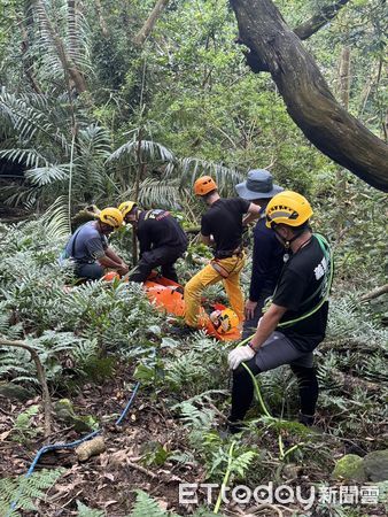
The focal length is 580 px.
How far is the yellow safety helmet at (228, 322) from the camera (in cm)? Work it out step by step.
Opposite edges: (228, 308), (228, 333)
Real size ≈ 31.4 cm
Apparent size = 333 − 308 = 25 px
Distance = focal length × real size ÷ apparent size = 580 × 31.4 ÷ 25 = 728.5 cm
